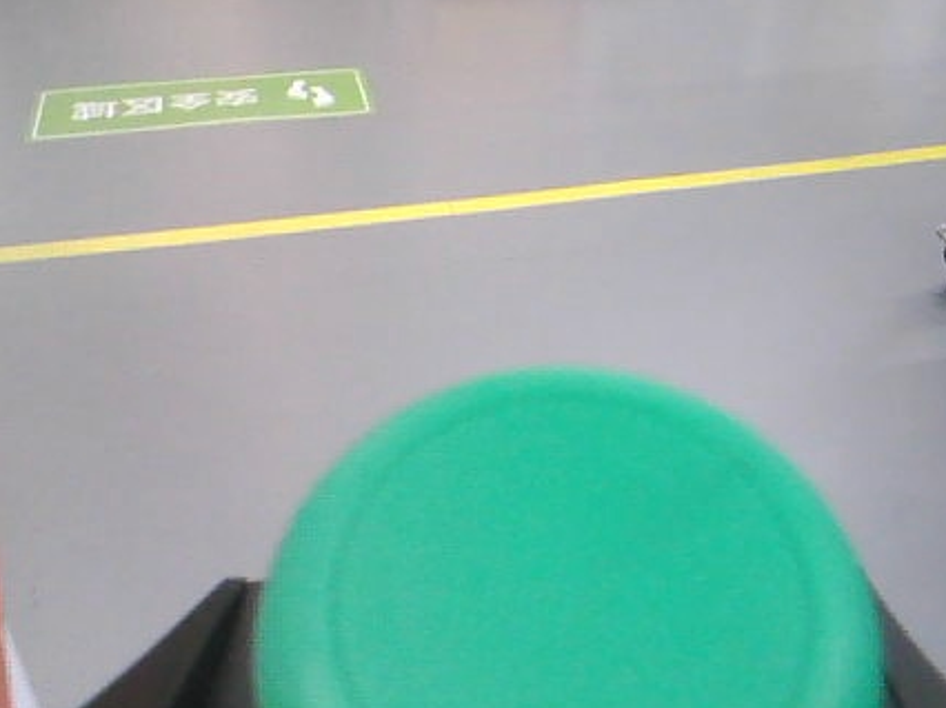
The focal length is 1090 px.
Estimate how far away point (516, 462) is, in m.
0.089
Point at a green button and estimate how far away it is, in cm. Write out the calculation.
Location: (569, 660)
Edge pixels: (258, 660), (880, 660)
Size in pixels = 880 - 258 = 622 px
Real size ≈ 4.5 cm
Depth = focal length × real size / size in pixels = 1090 × 4.5 / 622 = 7.9 cm
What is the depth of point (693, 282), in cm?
204.1
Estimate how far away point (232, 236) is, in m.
2.173
